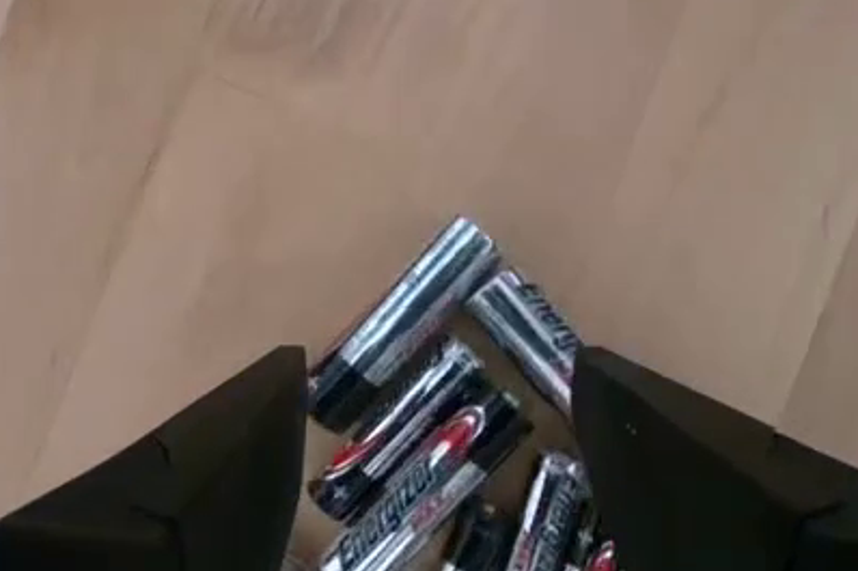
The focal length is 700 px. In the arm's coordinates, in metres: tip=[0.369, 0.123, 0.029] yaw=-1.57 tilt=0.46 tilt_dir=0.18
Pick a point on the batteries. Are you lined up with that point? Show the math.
Batteries: pixel (430, 442)
Where the gripper would land: (457, 365)
Offset right in the image ≈ -0.006 m
Offset up in the image ≈ -0.016 m
Image right, in the arm's axes = (cos(yaw), sin(yaw)) = (cos(-1.57), sin(-1.57)) = (0.001, -1.000)
Image up, in the arm's axes = (-sin(yaw), cos(yaw)) = (1.000, 0.001)
Move = offset right × image right + offset up × image up = -0.006 × (0.001, -1.000) + (-0.016) × (1.000, 0.001) = (-0.016, 0.006) m
Target = tip + move = (0.369, 0.123) + (-0.016, 0.006) = (0.353, 0.129) m
Distance to move = √((-0.016)² + 0.006²) = 0.017 m
Lined up (within 0.02 m)? 0.017 < 0.02, so yes
